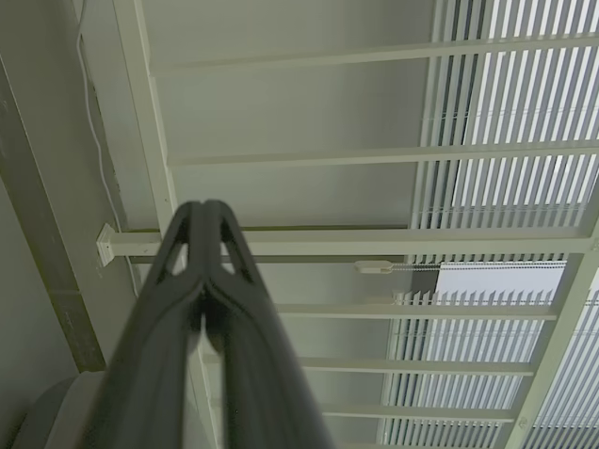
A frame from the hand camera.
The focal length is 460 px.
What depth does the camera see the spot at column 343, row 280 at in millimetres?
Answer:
1306
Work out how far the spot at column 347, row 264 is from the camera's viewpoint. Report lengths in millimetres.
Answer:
1267
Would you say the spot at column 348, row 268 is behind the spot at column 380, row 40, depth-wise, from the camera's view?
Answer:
yep
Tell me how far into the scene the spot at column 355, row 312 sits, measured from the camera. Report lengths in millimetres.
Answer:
1108
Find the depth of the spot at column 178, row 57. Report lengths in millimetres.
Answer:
973
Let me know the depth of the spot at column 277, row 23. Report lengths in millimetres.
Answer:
951
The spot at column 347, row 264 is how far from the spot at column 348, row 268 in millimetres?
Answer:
17
